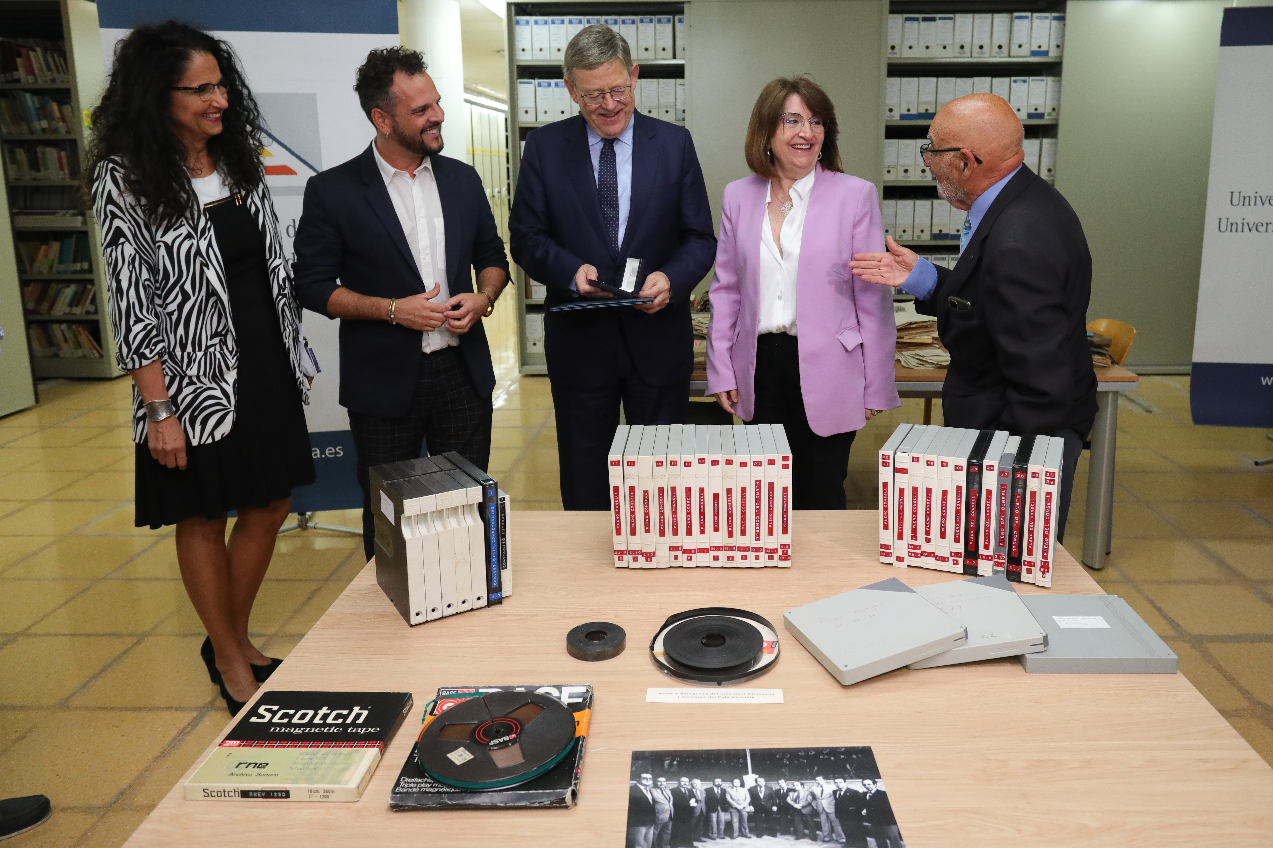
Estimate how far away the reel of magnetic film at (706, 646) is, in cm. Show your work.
Edge pixels: (649, 646), (779, 646)
Physical size ≈ 22.5 cm
Size in the image = 779 - 649 = 130 px
Focal length ≈ 930 px
Distance = focal length · physical size / size in the image = 930 · 22.5 / 130 = 161.0 cm
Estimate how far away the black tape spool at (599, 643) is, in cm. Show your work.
Edge pixels: (566, 641), (624, 641)
Physical size ≈ 10.4 cm
Size in the image = 624 - 566 = 58 px
Distance = focal length · physical size / size in the image = 930 · 10.4 / 58 = 166.8 cm
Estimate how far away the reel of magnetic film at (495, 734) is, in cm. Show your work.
Edge pixels: (417, 753), (575, 725)
Physical size ≈ 23.1 cm
Size in the image = √((575 - 417)² + (753 - 725)²) = 160 px
Distance = focal length · physical size / size in the image = 930 · 23.1 / 160 = 134.3 cm
